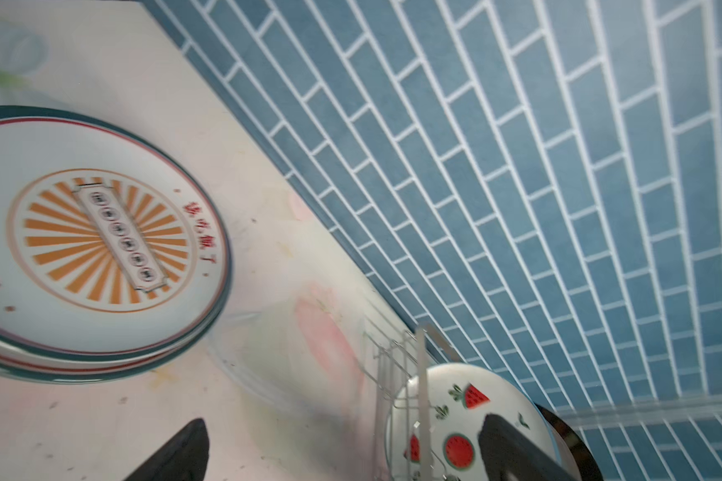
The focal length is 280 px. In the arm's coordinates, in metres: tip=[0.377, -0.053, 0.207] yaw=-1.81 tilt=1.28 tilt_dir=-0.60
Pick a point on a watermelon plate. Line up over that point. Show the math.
Watermelon plate: pixel (465, 426)
Where the gripper would land: (118, 464)
Error right in the picture ≈ 0.361 m
Error up in the picture ≈ 0.052 m
Picture right, in the arm's axes = (cos(yaw), sin(yaw)) = (cos(-1.81), sin(-1.81)) = (-0.237, -0.972)
Picture up, in the arm's axes = (-sin(yaw), cos(yaw)) = (0.972, -0.237)
Move = error right × picture right + error up × picture up = 0.361 × (-0.237, -0.972) + 0.052 × (0.972, -0.237) = (-0.035, -0.363) m
Goal = tip + move = (0.377, -0.053) + (-0.035, -0.363) = (0.342, -0.416) m
Length of the move = √((-0.035)² + (-0.363)²) = 0.365 m
Already lined up (within 0.02 m)? 0.365 ≥ 0.02, so no
